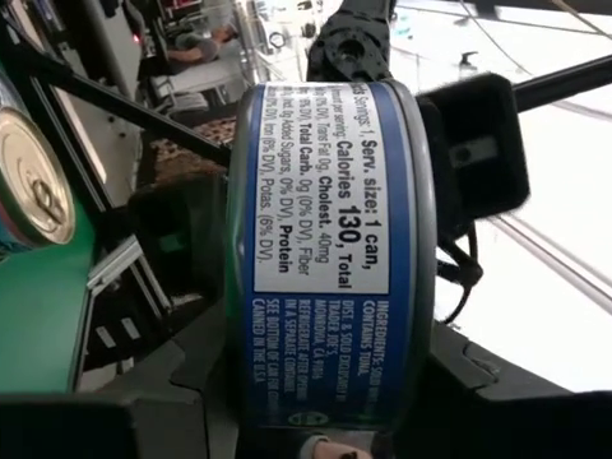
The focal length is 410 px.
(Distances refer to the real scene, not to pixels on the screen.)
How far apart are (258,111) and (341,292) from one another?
0.04m

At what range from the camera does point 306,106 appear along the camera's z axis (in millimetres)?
82

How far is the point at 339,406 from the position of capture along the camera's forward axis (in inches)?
3.06

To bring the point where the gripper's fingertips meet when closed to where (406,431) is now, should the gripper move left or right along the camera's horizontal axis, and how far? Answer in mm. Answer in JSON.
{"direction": "right", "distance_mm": 18}

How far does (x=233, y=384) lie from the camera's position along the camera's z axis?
0.243 ft

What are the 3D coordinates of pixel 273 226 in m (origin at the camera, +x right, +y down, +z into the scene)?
(-0.006, -0.001, 0.071)

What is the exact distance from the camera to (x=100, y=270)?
46.1cm

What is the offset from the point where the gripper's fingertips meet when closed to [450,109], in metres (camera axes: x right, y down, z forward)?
(0.061, -0.072, 0.073)

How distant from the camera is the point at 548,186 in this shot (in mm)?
3098

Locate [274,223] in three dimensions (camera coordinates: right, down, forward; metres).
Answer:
(-0.006, -0.001, 0.071)

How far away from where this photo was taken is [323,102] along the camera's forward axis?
3.28 inches

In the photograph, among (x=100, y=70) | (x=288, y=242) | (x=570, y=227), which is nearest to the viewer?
(x=288, y=242)

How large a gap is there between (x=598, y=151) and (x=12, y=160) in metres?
3.30

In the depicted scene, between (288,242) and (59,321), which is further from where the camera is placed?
(59,321)

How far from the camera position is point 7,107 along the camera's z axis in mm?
221

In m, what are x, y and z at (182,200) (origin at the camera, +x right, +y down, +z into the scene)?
(-0.058, -0.014, 0.191)

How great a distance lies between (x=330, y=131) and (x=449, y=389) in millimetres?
48

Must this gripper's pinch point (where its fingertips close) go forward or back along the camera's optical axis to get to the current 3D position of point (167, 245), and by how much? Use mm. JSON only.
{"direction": "forward", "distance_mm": 94}

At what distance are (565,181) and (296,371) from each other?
3418 millimetres

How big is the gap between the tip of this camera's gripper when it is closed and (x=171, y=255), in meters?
0.12

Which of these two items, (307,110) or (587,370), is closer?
(307,110)

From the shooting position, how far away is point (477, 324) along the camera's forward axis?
323.1 centimetres

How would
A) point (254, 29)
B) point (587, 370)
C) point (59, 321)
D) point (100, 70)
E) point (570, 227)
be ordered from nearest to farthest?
point (59, 321), point (100, 70), point (587, 370), point (570, 227), point (254, 29)

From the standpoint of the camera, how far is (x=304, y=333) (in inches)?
2.79

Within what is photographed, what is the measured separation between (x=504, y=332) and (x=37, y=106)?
10.708 ft

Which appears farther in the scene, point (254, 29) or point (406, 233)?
point (254, 29)

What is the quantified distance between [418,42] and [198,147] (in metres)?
3.76
